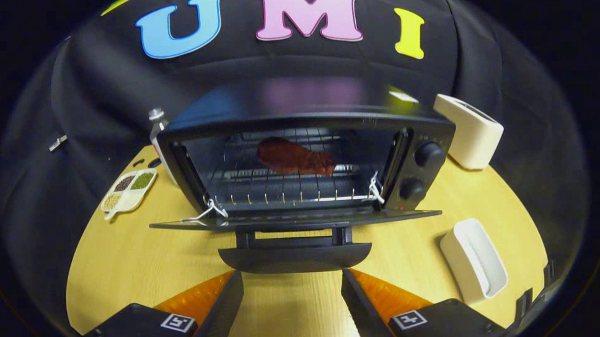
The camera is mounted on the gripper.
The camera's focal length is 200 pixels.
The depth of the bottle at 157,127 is 30cm.
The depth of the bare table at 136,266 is 22cm.
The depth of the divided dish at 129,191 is 35cm.
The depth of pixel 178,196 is 35cm.
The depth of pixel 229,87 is 31cm.
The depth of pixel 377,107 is 20cm.
